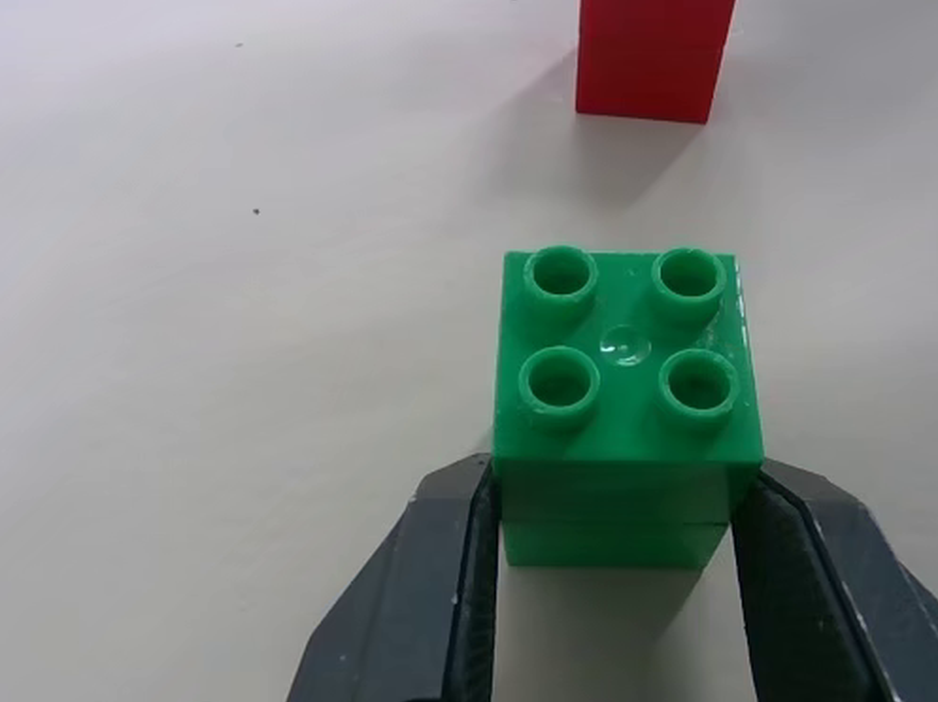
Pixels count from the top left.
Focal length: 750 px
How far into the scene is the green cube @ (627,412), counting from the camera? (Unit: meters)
0.083 m
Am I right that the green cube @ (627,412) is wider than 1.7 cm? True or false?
true
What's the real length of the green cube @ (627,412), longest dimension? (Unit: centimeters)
4.3 cm
